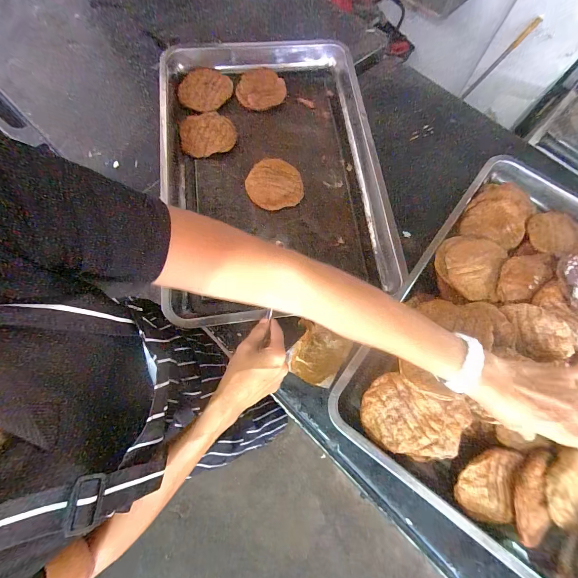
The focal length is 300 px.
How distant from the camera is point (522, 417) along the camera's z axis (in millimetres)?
294

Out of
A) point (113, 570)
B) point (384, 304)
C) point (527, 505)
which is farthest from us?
point (113, 570)

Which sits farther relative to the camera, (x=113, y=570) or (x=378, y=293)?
(x=113, y=570)

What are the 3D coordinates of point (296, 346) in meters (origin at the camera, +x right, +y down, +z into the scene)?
(0.012, 0.088, 0.457)

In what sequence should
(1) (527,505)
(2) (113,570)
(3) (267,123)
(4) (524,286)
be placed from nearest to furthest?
(1) (527,505)
(4) (524,286)
(3) (267,123)
(2) (113,570)

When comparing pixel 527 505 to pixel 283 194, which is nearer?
pixel 527 505

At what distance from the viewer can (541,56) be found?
1395 millimetres

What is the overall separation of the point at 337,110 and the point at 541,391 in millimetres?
598

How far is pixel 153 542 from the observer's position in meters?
1.058

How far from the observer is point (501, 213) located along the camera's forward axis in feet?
1.724

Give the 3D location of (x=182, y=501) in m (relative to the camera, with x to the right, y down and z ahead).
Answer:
(-0.393, 0.784, 1.098)

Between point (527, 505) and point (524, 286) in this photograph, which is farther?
point (524, 286)

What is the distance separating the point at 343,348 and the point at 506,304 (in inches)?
10.10

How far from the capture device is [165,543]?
1065mm

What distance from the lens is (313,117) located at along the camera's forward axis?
61.9cm

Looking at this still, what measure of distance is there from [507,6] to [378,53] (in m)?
1.314

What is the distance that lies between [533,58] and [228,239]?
198.7cm

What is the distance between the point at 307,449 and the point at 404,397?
94.8 cm

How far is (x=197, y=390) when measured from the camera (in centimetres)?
46.6

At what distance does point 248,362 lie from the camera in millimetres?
362

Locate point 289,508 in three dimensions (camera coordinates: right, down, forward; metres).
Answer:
(0.003, 0.845, 1.149)

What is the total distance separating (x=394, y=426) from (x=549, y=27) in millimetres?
1914

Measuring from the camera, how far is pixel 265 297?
275 mm
